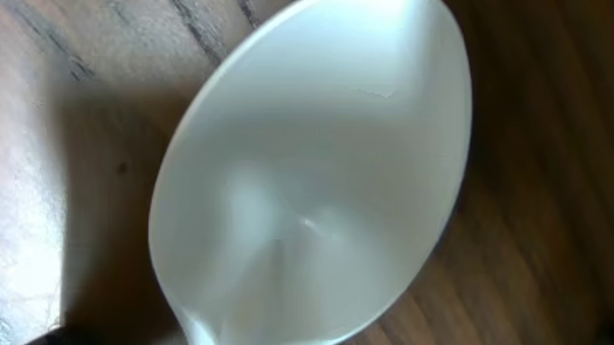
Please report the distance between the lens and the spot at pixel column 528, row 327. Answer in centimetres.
The depth is 9.1 centimeters.
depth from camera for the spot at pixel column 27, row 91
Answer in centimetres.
Maybe 7.7 centimeters.
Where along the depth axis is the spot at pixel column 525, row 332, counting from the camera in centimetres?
Roughly 9.1 centimeters.
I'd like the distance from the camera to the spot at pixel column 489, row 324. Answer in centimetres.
About 9.1 centimeters from the camera.
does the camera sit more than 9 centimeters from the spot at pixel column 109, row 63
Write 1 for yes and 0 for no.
0
